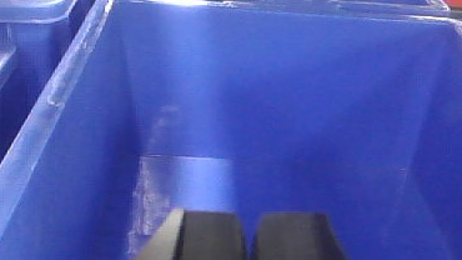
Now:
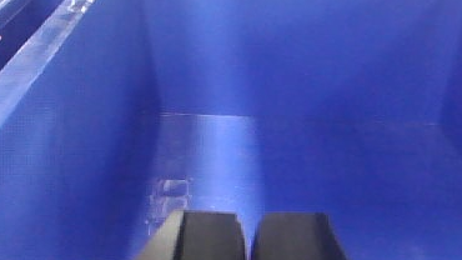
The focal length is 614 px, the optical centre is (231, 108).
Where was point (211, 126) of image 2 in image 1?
[189, 171]
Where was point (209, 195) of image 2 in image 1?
hidden
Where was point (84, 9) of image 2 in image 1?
[64, 100]
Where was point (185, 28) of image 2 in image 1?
[166, 76]
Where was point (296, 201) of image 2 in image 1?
out of view
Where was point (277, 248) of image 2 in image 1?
on the gripper
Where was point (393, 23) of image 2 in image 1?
[369, 76]
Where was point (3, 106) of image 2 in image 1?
out of view
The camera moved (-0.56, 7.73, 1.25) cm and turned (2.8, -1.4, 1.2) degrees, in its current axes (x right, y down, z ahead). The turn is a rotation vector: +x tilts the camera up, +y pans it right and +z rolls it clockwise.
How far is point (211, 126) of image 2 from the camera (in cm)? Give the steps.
Match in image 1: (189, 171)
Lens distortion: small
Corrected for the turn = (189, 171) rotated by (-2.8, 1.4, -1.2) degrees = (205, 202)
Disparity in y = 202 − 126 = 76 px
Pixels from centre = 202 − 108 = 94 px
Depth = (focal length × move down − pixels from centre × move ahead) ÷ disparity = (614 × 7.73 − 94 × 1.25) ÷ 76 = (4746.22 − 117.5) ÷ 76 = 4628.72 ÷ 76 = 60.9 cm
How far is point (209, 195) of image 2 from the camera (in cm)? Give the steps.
Match in image 1: hidden, so can't triangulate
Depth ≈ 49.8 cm
